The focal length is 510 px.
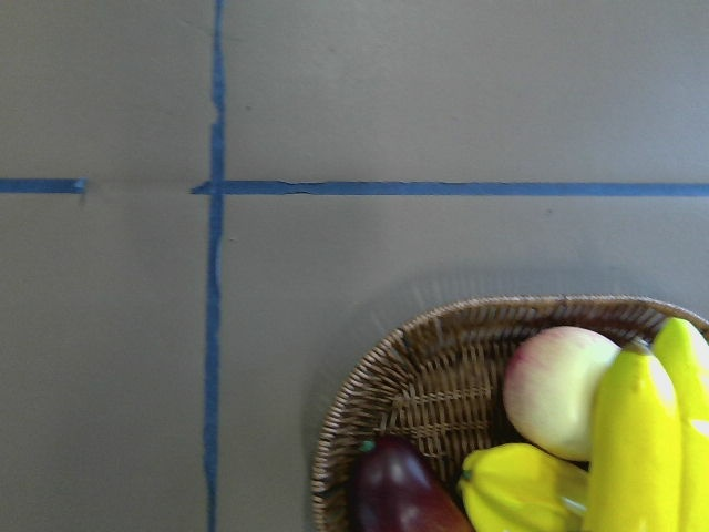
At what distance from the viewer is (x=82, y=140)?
353 millimetres

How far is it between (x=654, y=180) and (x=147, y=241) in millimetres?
377

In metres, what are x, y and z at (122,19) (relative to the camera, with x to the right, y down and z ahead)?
(-0.165, -0.173, 0.360)

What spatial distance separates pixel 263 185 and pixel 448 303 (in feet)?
0.515

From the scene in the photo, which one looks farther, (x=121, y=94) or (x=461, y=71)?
(x=461, y=71)

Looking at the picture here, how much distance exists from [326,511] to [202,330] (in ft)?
0.469

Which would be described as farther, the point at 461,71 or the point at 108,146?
the point at 461,71

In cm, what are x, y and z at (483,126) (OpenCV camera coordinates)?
(9.5, -10.2, 38.1)

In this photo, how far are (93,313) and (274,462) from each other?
0.160m

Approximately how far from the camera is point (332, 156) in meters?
0.369

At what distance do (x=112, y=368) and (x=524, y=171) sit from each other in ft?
1.066

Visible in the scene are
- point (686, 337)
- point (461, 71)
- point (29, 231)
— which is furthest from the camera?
point (461, 71)

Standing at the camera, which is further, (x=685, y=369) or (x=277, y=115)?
(x=277, y=115)

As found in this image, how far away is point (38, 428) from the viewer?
0.340m

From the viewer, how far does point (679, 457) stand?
0.860ft

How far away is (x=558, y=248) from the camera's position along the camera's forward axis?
0.382 metres

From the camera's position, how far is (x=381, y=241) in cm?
36.9

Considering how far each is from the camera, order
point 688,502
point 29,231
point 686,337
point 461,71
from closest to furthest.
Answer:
point 688,502 < point 686,337 < point 29,231 < point 461,71

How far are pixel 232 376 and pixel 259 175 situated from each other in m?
0.142

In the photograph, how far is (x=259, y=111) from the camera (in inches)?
14.41

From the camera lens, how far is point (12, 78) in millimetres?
351

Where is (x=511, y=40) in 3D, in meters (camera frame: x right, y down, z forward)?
(0.118, -0.169, 0.387)

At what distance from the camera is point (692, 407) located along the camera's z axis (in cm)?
27.4
